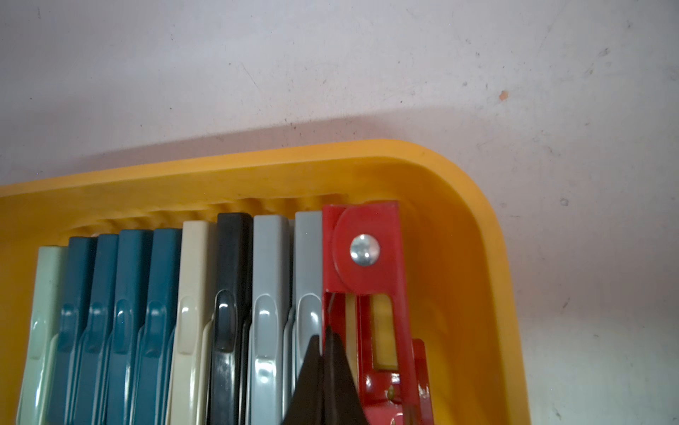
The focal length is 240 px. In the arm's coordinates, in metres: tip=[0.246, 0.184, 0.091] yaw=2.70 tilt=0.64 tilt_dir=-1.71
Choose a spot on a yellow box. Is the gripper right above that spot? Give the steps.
Yellow box: pixel (286, 185)
Going straight down, the gripper lands at: (346, 341)
Gap right in the picture ≈ -0.043 m
Gap up in the picture ≈ 0.074 m
Picture right, in the arm's axes = (cos(yaw), sin(yaw)) = (cos(2.70), sin(2.70)) = (-0.904, 0.427)
Picture up, in the arm's axes = (-sin(yaw), cos(yaw)) = (-0.427, -0.904)
Move = gap right * picture right + gap up * picture up = -0.043 * (-0.904, 0.427) + 0.074 * (-0.427, -0.904) = (0.007, -0.085) m
Target = tip + move = (0.246, 0.184) + (0.007, -0.085) = (0.253, 0.099) m
Length of the move = sqrt(0.007^2 + (-0.085)^2) = 0.085 m
Lined up (within 0.02 m)? 0.085 >= 0.02, so no
